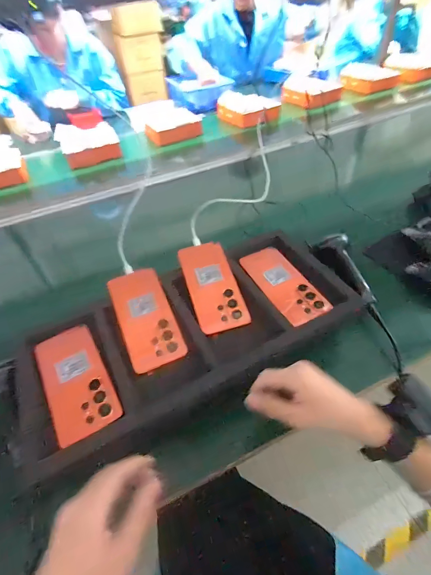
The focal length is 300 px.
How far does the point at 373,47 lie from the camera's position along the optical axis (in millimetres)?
1625

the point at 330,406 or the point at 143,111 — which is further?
the point at 143,111

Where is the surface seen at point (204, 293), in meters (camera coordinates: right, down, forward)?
(-0.018, 0.009, 0.486)

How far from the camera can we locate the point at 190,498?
1.643ft

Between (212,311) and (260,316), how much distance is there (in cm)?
7.5

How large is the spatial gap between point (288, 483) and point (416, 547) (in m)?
0.368

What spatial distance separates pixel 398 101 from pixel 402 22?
0.738 metres

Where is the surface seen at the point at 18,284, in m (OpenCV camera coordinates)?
(-1.360, -0.022, 2.083)

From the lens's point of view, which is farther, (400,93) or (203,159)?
(400,93)

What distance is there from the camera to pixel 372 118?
5.446 feet

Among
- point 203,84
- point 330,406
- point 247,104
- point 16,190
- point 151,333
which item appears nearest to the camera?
point 330,406

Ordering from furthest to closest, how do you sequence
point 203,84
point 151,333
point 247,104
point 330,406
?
point 203,84 > point 247,104 > point 151,333 > point 330,406

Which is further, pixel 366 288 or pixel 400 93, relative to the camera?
pixel 400 93

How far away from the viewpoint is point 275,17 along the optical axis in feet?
4.968

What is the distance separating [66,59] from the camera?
1302 millimetres

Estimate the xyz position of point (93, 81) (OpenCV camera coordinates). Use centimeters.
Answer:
(-55.8, -94.5, 138.3)

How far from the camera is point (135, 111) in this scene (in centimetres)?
155.8

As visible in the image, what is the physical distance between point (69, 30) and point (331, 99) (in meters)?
1.176

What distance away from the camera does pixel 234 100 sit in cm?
126.3

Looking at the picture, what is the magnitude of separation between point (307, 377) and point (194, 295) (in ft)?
0.702

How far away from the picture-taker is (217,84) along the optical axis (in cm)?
134.3

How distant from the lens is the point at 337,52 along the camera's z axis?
2094 millimetres

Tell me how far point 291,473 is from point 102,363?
2.922ft
